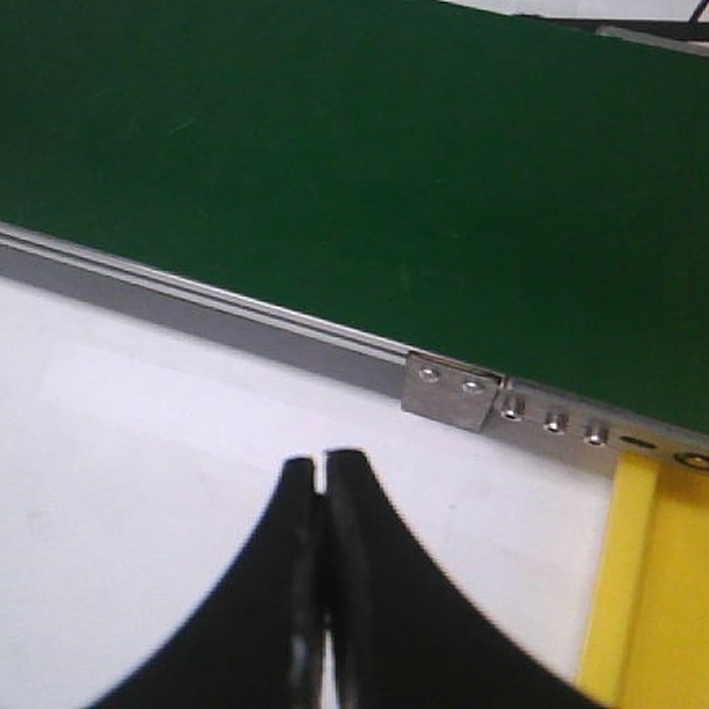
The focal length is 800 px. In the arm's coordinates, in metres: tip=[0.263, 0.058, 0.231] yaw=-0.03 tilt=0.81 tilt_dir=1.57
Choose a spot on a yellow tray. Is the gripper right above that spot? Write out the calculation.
Yellow tray: pixel (693, 628)
Where the gripper would land: (356, 611)
Offset right in the image: about 0.124 m
Offset up in the image: about -0.002 m
Image right, in the arm's axes = (cos(yaw), sin(yaw)) = (cos(-0.03), sin(-0.03)) = (1.000, -0.030)
Image up, in the arm's axes = (-sin(yaw), cos(yaw)) = (0.030, 1.000)
Move = offset right * image right + offset up * image up = 0.124 * (1.000, -0.030) + (-0.002) * (0.030, 1.000) = (0.124, -0.006) m
Target = tip + move = (0.263, 0.058) + (0.124, -0.006) = (0.387, 0.052) m
Length of the move = sqrt(0.124^2 + (-0.006)^2) = 0.124 m
Lined up (within 0.02 m)? 0.124 >= 0.02, so no
